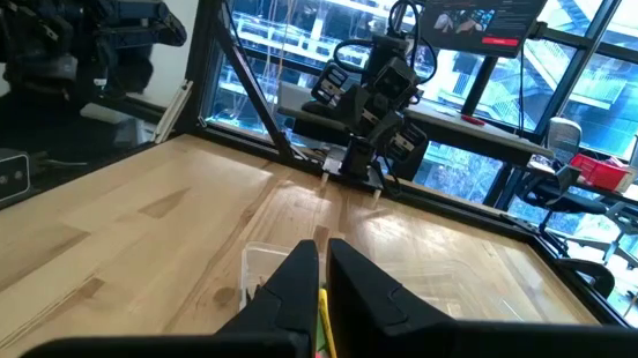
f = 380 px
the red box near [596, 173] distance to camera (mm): 2241
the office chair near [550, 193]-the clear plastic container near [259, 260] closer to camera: clear plastic container
